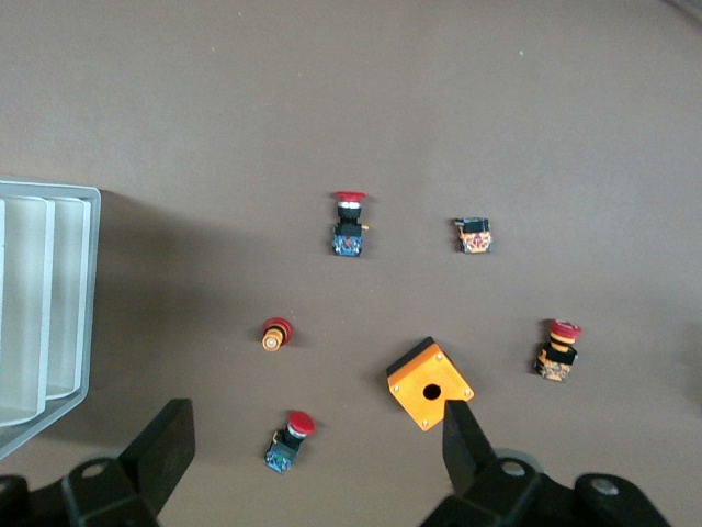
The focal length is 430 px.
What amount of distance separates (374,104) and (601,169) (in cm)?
29.7

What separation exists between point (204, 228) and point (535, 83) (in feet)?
1.47

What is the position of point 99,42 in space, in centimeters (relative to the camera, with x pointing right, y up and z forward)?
(-30.7, 27.2, 50.7)

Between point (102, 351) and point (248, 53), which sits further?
point (102, 351)

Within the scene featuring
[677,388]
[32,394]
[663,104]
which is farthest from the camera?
[677,388]

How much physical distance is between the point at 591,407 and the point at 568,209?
276 millimetres

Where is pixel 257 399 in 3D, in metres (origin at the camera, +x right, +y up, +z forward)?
(-0.132, -0.178, 0.577)

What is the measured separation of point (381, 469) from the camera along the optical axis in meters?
0.59

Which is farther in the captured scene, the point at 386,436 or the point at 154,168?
the point at 386,436

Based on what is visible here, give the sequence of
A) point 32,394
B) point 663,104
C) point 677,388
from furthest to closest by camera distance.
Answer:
point 677,388 > point 663,104 > point 32,394

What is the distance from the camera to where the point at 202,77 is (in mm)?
513

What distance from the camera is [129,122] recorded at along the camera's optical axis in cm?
52.1

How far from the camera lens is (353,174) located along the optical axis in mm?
532

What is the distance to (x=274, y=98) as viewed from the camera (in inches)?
20.37

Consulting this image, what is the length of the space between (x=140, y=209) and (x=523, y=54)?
0.51m

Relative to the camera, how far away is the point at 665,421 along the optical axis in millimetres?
584

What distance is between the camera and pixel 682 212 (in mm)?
541

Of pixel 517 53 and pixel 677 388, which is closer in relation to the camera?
pixel 517 53

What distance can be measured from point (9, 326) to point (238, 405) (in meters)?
0.28

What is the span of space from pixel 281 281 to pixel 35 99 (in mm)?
373

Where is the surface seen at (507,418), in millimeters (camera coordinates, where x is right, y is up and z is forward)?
(211, -207, 583)

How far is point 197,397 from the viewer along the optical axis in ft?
1.89

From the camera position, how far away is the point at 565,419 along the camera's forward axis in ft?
1.91
